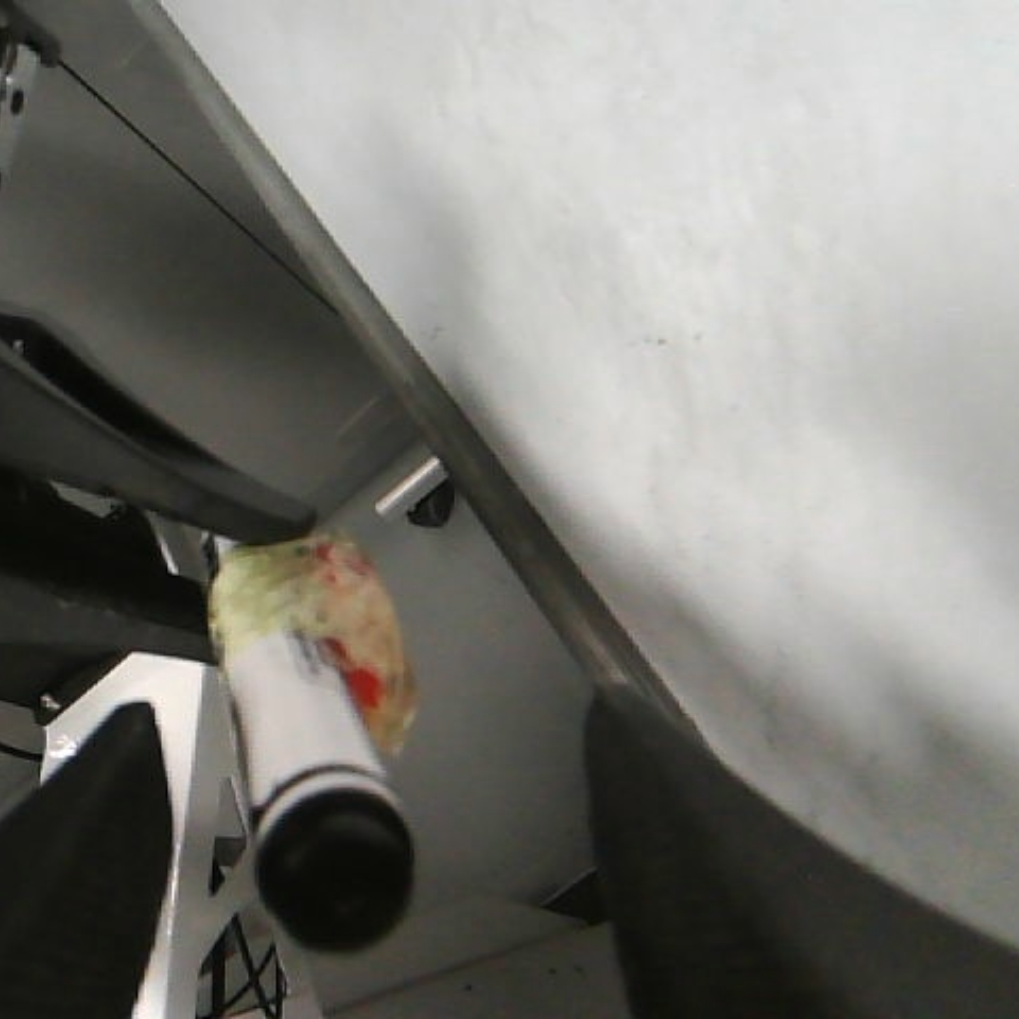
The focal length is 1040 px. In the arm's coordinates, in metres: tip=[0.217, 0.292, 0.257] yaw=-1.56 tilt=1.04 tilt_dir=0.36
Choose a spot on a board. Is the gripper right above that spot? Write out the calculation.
Board: at (752, 274)
Where the gripper would land: (383, 769)
Gap right in the picture ~ 0.050 m
Gap up in the picture ~ 0.091 m
Picture right, in the arm's axes = (cos(yaw), sin(yaw)) = (cos(-1.56), sin(-1.56)) = (0.011, -1.000)
Picture up, in the arm's axes = (-sin(yaw), cos(yaw)) = (1.000, 0.011)
Move = gap right * picture right + gap up * picture up = 0.050 * (0.011, -1.000) + 0.091 * (1.000, 0.011) = (0.092, -0.049) m
Goal = tip + move = (0.217, 0.292) + (0.092, -0.049) = (0.309, 0.243) m
Distance to move = sqrt(0.092**2 + (-0.049)**2) = 0.104 m
Lined up (within 0.02 m)? 0.104 >= 0.02, so no
